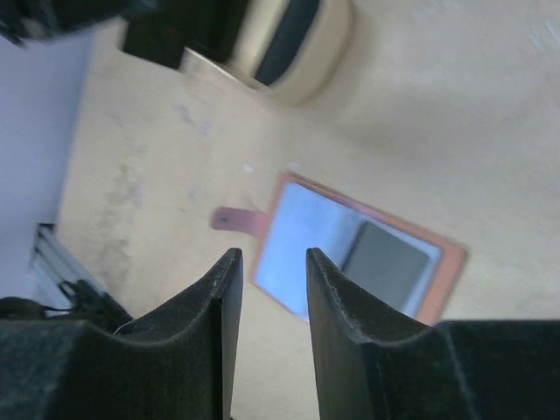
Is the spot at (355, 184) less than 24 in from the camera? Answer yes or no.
Yes
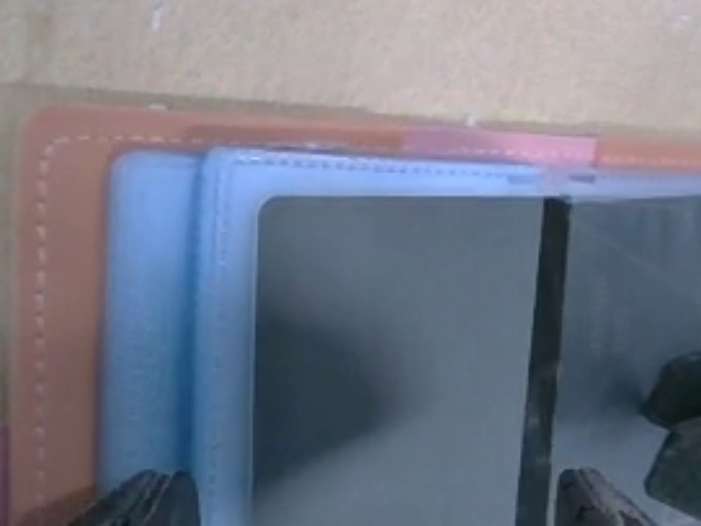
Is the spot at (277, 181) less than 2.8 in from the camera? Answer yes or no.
No
